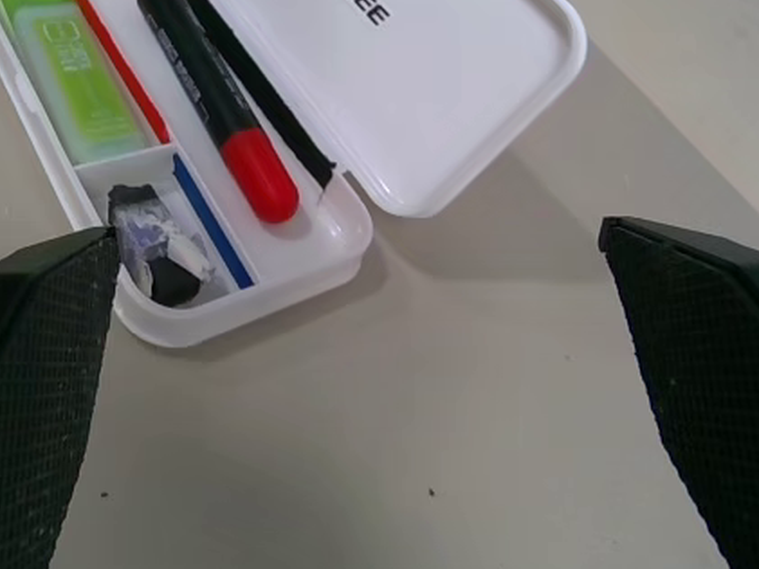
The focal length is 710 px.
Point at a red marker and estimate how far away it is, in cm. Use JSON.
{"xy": [213, 101], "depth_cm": 28.4}
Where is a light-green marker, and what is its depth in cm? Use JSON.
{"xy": [69, 60], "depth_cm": 27.3}
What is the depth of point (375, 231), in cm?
27.4
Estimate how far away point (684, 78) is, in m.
0.436
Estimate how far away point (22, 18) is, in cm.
28.1
